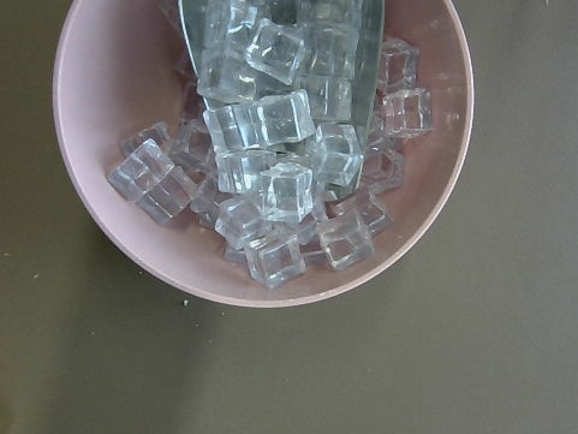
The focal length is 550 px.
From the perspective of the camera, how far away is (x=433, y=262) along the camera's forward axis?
0.363 meters

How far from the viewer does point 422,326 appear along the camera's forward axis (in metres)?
0.366

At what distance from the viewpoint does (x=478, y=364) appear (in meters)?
0.365

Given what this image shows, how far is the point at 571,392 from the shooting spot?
36.3cm

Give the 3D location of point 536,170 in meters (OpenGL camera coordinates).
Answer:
(0.163, 0.031, -0.355)

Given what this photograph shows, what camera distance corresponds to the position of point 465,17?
0.352m

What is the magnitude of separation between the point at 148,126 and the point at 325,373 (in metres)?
0.195

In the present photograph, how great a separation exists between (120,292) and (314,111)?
0.191 m

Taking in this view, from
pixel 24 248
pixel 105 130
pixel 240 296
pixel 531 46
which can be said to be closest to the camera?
pixel 240 296

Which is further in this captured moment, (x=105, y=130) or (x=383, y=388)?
(x=383, y=388)

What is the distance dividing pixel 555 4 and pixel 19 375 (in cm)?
42.9

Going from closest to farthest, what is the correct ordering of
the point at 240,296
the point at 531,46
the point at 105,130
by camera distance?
the point at 240,296, the point at 105,130, the point at 531,46

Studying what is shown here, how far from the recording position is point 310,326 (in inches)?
14.57

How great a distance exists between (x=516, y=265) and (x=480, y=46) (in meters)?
0.146

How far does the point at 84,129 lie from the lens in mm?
286

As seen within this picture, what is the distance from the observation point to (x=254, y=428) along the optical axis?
37.6cm

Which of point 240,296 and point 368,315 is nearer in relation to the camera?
point 240,296

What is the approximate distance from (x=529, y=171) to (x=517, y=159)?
0.011 m

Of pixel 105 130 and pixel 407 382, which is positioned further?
pixel 407 382

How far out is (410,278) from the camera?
0.364 meters

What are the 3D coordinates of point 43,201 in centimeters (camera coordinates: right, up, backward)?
(-16.0, 1.0, -37.5)

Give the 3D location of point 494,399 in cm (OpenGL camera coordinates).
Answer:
(13.8, -12.3, -36.6)

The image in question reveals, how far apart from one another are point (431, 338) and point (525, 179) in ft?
0.401
